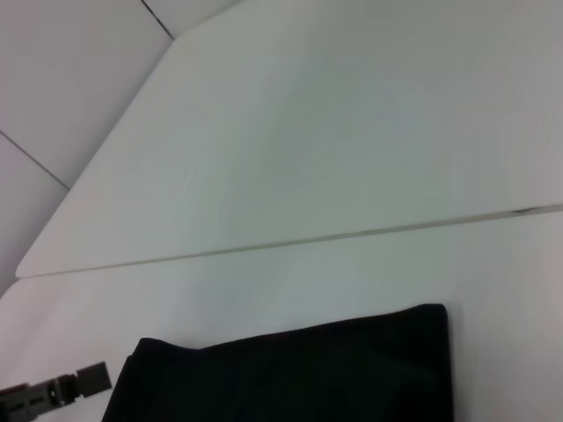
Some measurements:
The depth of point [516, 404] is 271mm.
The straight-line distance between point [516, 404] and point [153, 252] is 415mm.
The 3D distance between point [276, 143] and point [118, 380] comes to 286mm.
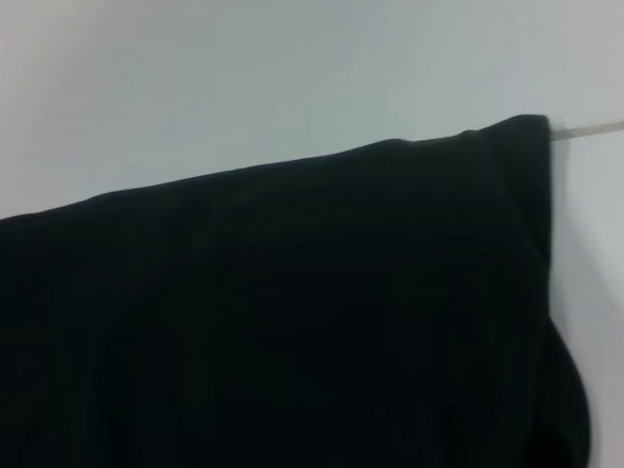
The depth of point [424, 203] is 318mm.
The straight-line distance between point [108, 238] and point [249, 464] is 177mm.
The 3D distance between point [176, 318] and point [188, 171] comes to 119mm.
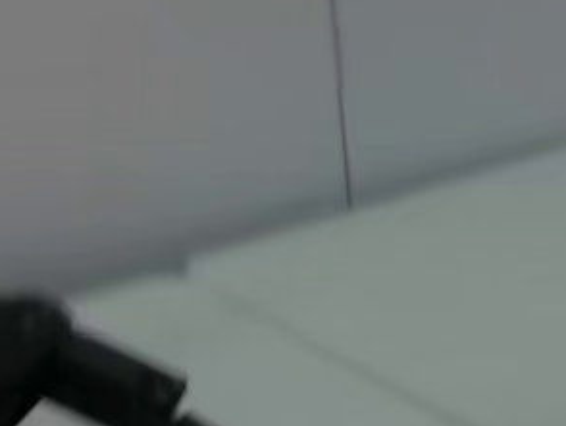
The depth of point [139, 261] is 926mm.
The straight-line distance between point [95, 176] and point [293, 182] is 170mm.
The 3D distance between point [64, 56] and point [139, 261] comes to 168mm.
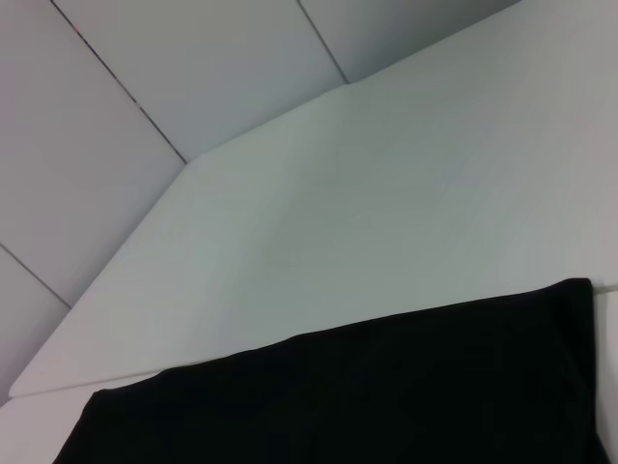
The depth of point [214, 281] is 714mm.
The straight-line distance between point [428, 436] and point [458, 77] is 526mm.
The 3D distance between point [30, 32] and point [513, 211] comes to 907mm.
